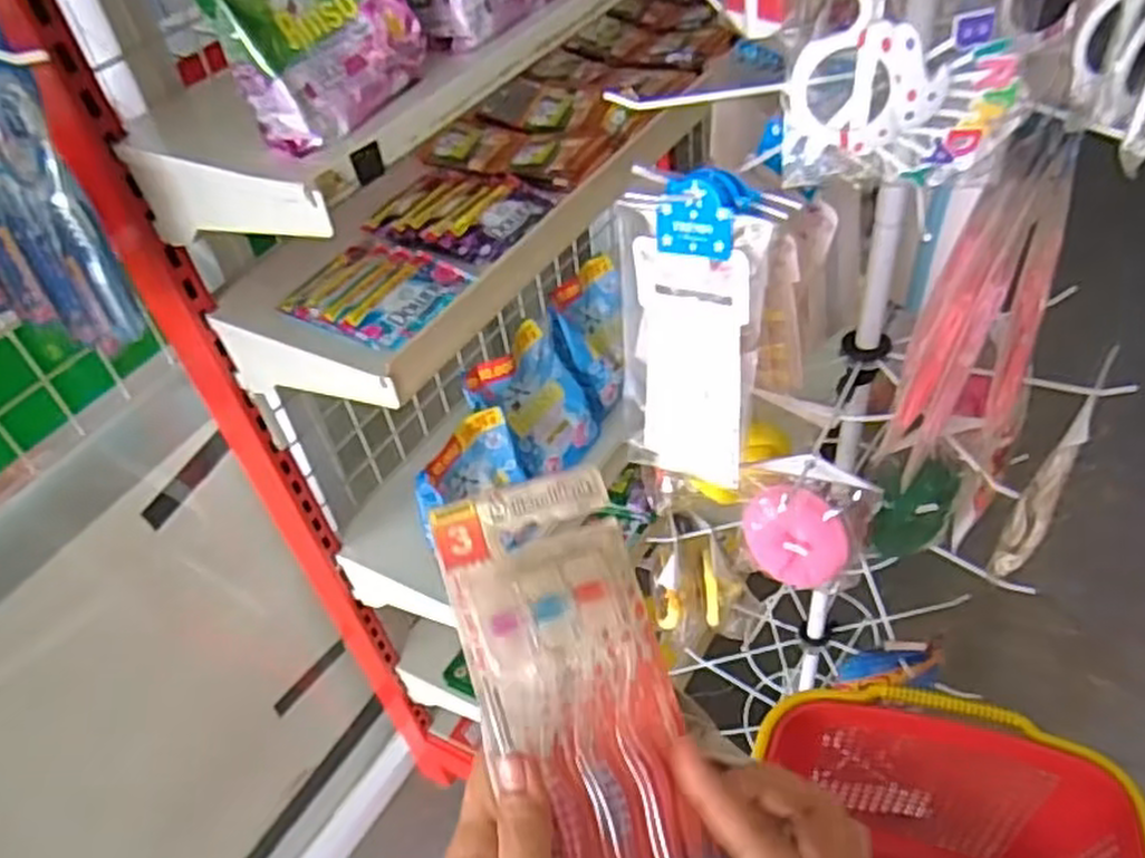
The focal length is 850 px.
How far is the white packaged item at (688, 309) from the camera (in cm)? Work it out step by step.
Edges: (700, 169), (700, 484)
Actual size: about 22.1 cm
Size in the image = 484 - 169 = 315 px
Depth = focal length * actual size / size in the image = 850 * 22.1 / 315 = 59.6 cm
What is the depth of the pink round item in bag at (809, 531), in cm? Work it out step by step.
Edges: (740, 516), (872, 516)
Actual size: about 10.7 cm
Size in the image = 872 - 740 = 132 px
Depth = focal length * actual size / size in the image = 850 * 10.7 / 132 = 68.9 cm
